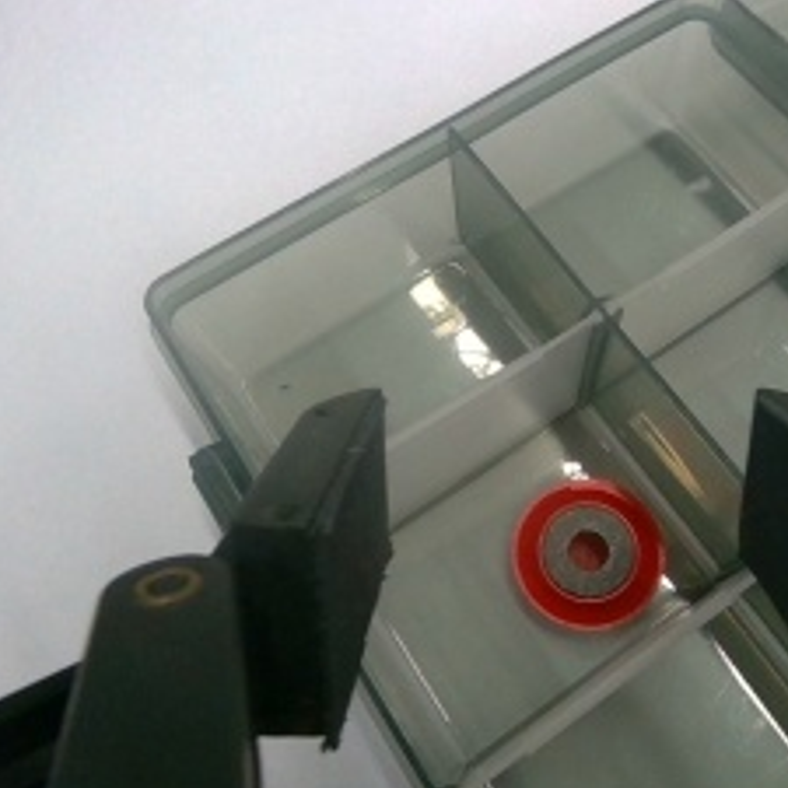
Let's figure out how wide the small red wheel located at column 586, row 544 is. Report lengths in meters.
0.029
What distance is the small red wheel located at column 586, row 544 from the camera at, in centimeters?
15.2
